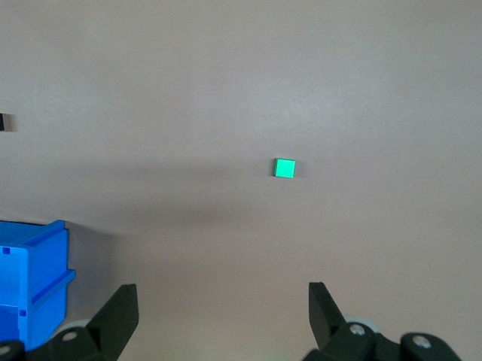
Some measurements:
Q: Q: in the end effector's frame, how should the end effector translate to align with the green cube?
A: right by 3.8 in / up by 1.7 in
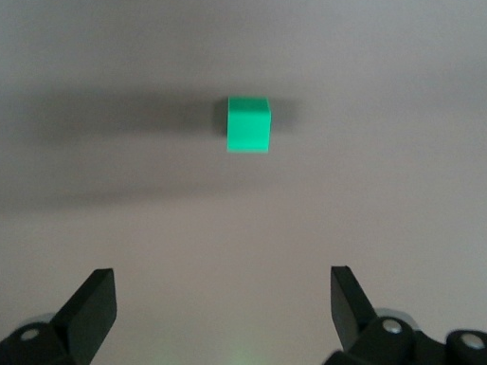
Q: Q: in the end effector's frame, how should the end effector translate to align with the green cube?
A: right by 0.5 in / up by 1.8 in
